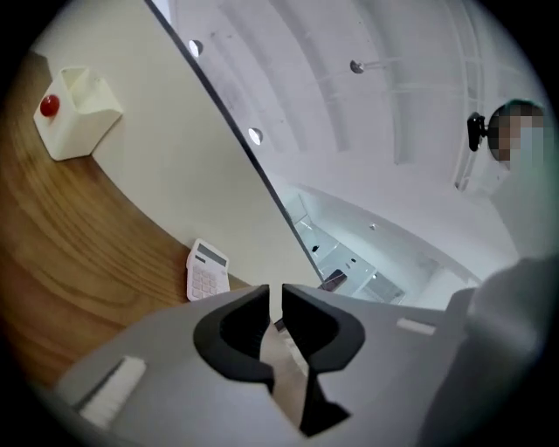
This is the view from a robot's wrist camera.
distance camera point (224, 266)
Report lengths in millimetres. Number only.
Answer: 326
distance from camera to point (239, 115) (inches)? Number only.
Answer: 147.9
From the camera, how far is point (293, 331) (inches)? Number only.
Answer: 3.4
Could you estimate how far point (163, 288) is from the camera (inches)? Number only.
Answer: 6.1
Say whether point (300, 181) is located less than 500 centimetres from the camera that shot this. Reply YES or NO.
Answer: YES.
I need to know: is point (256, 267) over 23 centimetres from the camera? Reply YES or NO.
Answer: YES.
